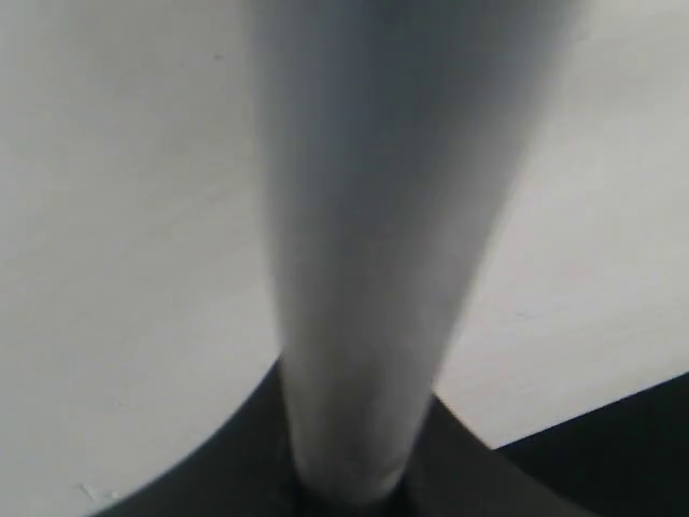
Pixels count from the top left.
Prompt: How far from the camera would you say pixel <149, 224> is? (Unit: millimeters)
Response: 275 mm.

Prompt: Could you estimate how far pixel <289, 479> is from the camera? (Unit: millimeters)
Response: 67 mm or so.

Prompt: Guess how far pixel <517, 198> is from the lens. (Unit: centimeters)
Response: Its depth is about 26 cm.

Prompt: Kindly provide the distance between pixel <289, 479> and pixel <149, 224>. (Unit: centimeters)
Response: 23 cm or so.

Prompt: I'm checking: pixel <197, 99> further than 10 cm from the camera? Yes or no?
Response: yes

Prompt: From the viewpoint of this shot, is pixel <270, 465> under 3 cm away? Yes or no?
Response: no

